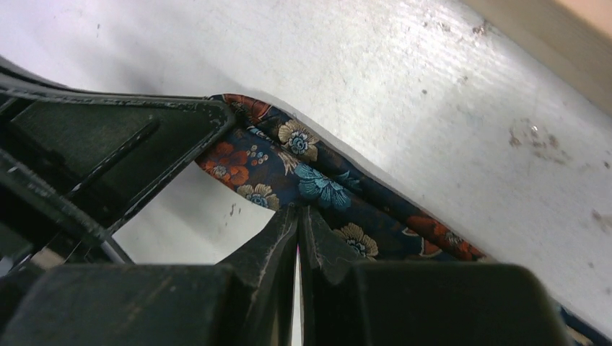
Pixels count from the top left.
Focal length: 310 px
**Question:** Tell me the distance from the camera to pixel (562, 51). In cm, please.
**Answer:** 8.6 centimetres

**Question:** How much distance separates the camera from pixel (416, 17)? In cm, please.
**Answer:** 12.6 centimetres

**Question:** Can you measure pixel (416, 17) to pixel (74, 153)? In cm, please.
**Answer:** 15.6 centimetres

**Question:** which is nearer, pixel (62, 27) or pixel (549, 316)
**Answer:** pixel (549, 316)

**Question:** Depth reading at pixel (84, 37)? In cm, please.
**Answer:** 23.4 centimetres

